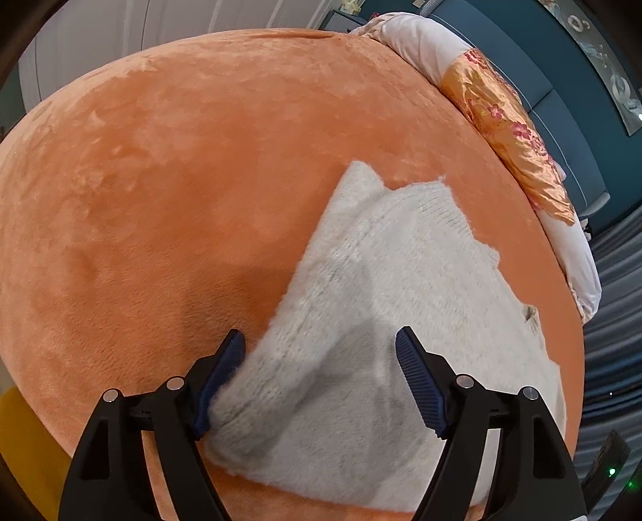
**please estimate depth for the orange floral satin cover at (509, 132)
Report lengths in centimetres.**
Around 59 cm

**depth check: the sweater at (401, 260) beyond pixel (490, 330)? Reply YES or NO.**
NO

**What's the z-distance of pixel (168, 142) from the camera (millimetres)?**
Around 129 mm

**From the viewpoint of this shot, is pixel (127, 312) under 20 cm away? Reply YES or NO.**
YES

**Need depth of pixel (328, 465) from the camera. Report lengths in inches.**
Around 4 in

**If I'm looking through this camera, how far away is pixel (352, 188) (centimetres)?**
Around 17 cm

